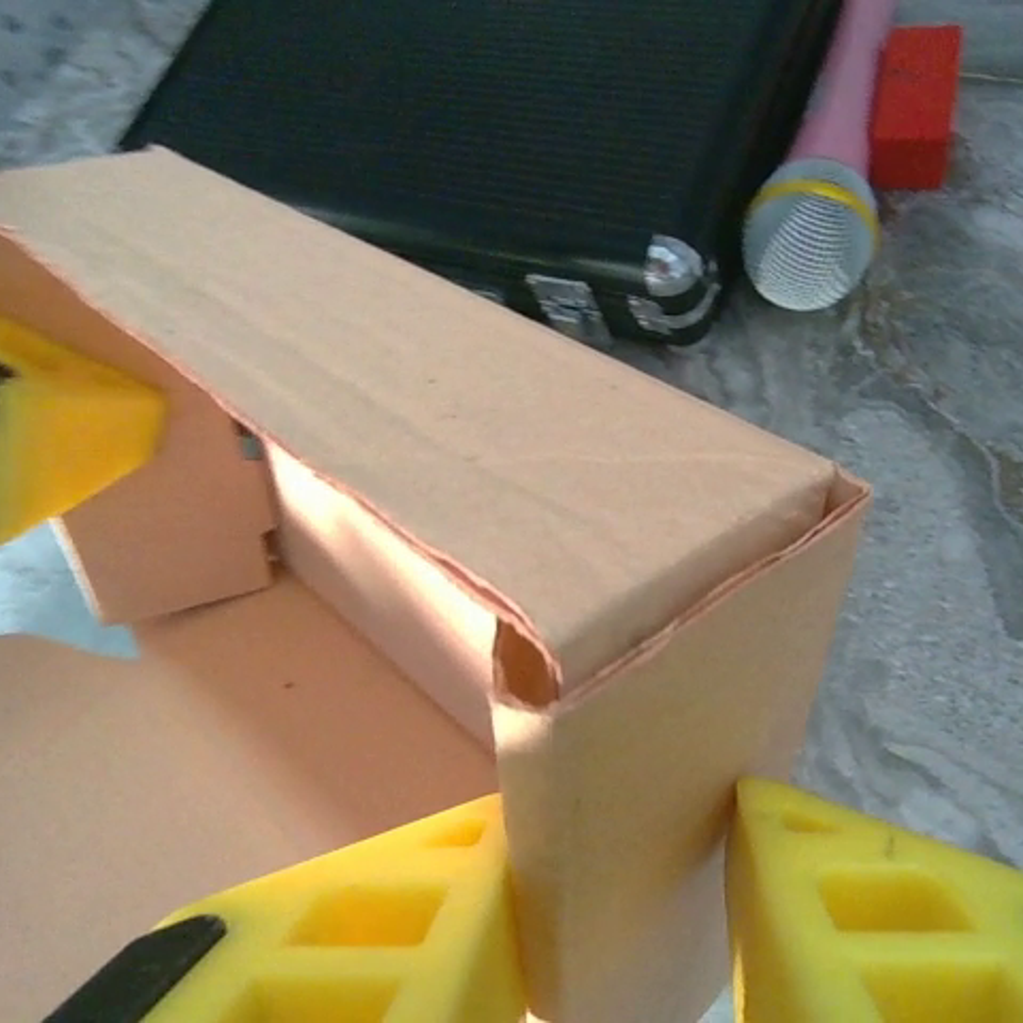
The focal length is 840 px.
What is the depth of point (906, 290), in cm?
33.5
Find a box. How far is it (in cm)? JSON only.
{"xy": [435, 559], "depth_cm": 6.7}
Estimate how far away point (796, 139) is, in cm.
33.3
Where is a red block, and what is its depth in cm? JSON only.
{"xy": [919, 65], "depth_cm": 33.5}
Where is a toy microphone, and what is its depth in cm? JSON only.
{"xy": [810, 239], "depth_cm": 30.1}
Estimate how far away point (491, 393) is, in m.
0.09
